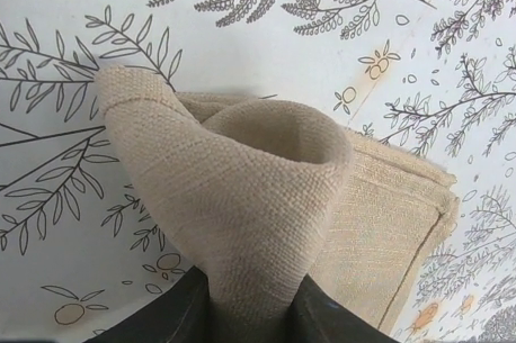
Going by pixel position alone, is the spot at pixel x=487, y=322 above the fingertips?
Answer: no
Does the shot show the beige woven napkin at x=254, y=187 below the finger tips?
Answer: no
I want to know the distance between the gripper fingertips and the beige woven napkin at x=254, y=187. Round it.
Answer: approximately 2 inches
